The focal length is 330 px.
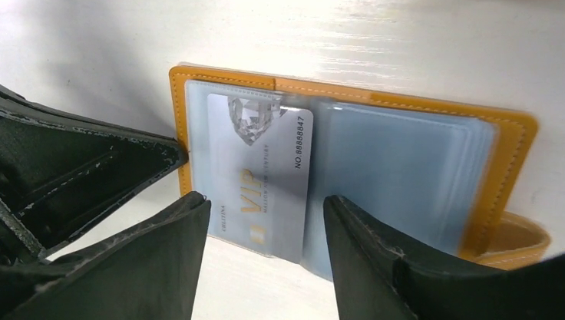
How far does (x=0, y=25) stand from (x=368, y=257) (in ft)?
0.884

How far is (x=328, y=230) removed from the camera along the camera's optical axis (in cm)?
13.9

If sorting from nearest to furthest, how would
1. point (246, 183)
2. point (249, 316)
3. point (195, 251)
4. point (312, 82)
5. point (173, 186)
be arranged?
point (195, 251) < point (312, 82) < point (246, 183) < point (173, 186) < point (249, 316)

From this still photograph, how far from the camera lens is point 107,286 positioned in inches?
2.29

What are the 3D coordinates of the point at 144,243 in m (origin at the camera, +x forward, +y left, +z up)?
(0.085, 0.036, -0.022)

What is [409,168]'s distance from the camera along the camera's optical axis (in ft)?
0.460

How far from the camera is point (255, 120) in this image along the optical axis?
0.159 meters

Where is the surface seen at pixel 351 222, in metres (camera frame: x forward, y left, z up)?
(0.107, -0.022, -0.020)

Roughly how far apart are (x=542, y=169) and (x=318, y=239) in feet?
0.318

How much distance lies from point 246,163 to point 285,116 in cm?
3.2

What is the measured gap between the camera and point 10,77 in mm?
229

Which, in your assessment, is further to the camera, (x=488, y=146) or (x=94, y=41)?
(x=94, y=41)

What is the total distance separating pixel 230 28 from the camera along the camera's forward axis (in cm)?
15.2

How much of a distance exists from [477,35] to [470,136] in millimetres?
37

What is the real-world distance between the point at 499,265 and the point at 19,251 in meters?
0.208

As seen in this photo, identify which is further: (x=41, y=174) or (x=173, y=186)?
(x=173, y=186)

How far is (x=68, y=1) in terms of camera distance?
0.182m

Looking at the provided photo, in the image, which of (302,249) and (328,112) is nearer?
(328,112)

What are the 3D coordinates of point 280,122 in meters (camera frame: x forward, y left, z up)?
(0.155, 0.001, 0.018)

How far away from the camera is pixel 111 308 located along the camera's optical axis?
0.197 ft

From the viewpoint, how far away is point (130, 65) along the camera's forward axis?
7.23 inches

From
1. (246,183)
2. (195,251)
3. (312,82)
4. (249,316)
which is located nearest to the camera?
(195,251)

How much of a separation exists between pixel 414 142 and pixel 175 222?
97 mm
